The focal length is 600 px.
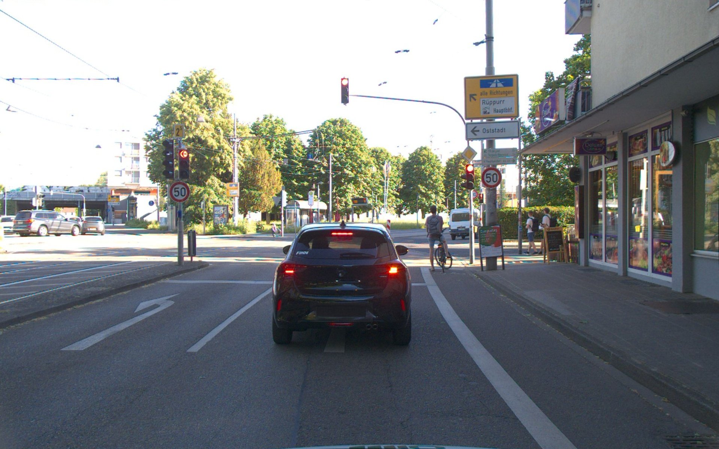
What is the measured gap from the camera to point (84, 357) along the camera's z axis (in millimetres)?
6537

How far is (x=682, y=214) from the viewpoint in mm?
10777

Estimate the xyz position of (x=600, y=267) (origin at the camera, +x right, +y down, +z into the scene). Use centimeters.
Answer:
(612, 115, 1573)

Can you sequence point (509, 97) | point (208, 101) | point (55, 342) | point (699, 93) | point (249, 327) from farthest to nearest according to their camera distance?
point (208, 101) > point (509, 97) > point (699, 93) > point (249, 327) > point (55, 342)

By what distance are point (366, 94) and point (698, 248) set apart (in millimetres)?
12656

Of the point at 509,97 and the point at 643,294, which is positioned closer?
the point at 643,294

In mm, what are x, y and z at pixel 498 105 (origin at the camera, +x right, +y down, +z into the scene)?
(3854, -3184, 17487)

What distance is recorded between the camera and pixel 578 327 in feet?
26.1

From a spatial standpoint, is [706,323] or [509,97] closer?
[706,323]

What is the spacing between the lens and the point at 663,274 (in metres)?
11.9

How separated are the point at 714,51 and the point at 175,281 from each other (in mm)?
11597

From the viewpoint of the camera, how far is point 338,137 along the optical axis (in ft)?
245

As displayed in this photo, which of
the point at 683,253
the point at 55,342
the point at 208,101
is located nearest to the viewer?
the point at 55,342

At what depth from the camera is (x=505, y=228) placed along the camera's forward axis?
121ft

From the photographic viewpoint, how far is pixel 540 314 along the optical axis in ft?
31.6

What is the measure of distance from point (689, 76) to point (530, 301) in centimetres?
415

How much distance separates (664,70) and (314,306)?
552cm

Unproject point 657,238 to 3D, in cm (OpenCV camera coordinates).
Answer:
(592, 33, 1227)

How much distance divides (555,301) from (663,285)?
3113mm

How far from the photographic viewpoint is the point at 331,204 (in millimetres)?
76410

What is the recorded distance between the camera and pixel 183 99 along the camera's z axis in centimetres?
5680

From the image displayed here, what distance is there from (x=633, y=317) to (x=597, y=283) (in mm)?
4149

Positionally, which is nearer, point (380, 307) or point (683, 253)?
point (380, 307)
